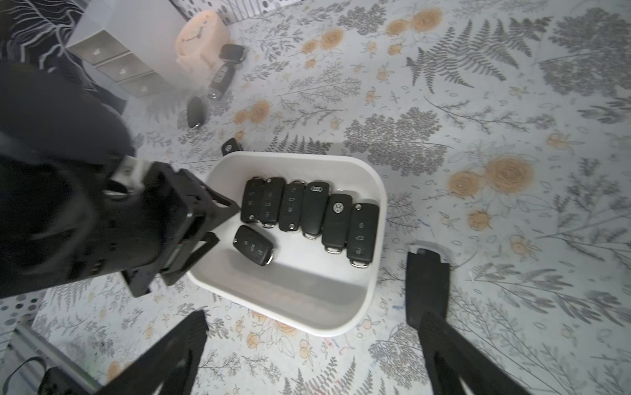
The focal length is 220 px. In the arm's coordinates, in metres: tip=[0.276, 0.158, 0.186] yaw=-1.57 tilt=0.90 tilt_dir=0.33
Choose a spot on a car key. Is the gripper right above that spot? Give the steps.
Car key: pixel (253, 246)
Where the gripper would land: (360, 307)
Gap right in the picture: about -0.152 m
Gap up in the picture: about 0.065 m
Picture right, in the arm's axes = (cos(yaw), sin(yaw)) = (cos(-1.57), sin(-1.57)) = (0.001, -1.000)
Picture up, in the arm's axes = (-sin(yaw), cos(yaw)) = (1.000, 0.001)
Move = gap right * picture right + gap up * picture up = -0.152 * (0.001, -1.000) + 0.065 * (1.000, 0.001) = (0.065, 0.152) m
New position = tip + move = (0.276, 0.158) + (0.065, 0.152) = (0.341, 0.310) m
Length of the move = sqrt(0.065^2 + 0.152^2) = 0.165 m
Lined up (within 0.02 m)? 0.165 >= 0.02, so no
